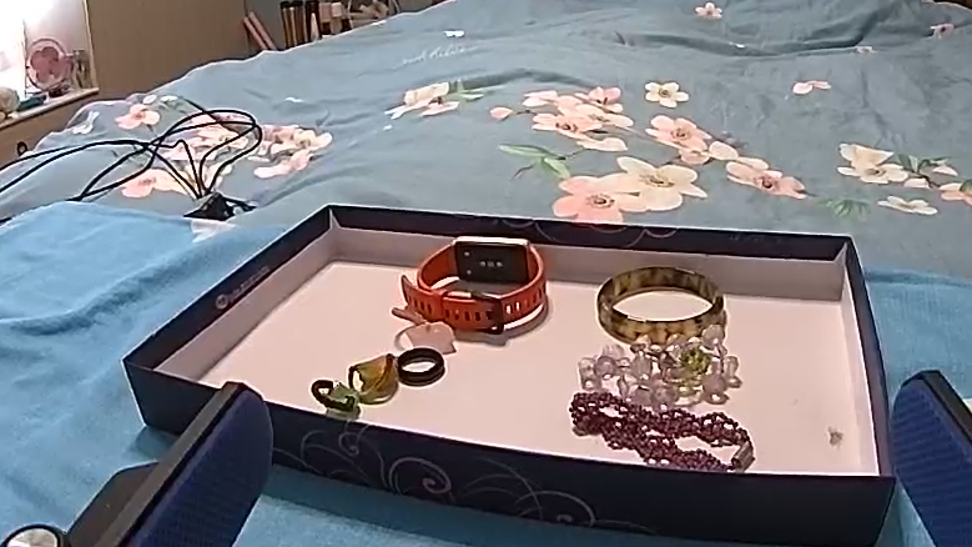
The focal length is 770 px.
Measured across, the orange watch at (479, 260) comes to 7.1 centimetres.
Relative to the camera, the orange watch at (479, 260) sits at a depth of 40.3 centimetres.
